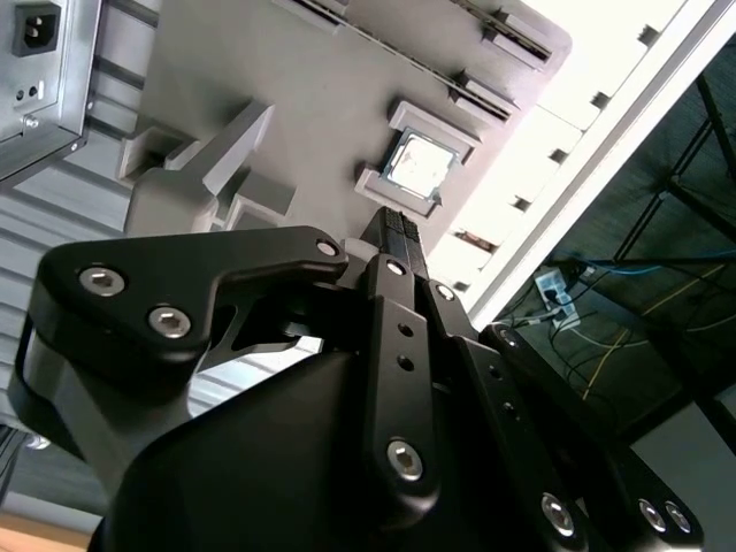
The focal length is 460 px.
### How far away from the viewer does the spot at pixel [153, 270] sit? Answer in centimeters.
7.9cm.

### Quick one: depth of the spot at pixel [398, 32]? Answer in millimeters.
259mm.

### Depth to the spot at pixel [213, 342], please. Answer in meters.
0.096m.

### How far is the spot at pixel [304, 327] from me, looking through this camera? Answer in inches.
4.4in.

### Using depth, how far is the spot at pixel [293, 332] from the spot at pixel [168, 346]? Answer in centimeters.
4.6cm.

